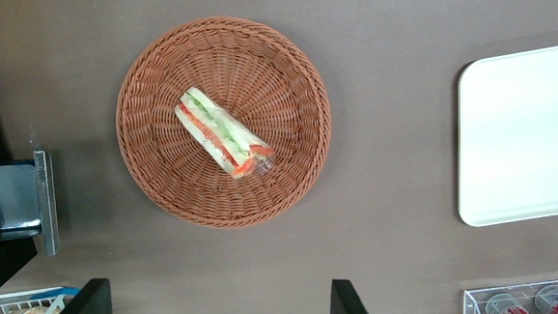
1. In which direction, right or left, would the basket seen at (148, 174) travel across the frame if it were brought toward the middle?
right
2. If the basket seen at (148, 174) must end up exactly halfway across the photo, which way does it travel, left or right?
right
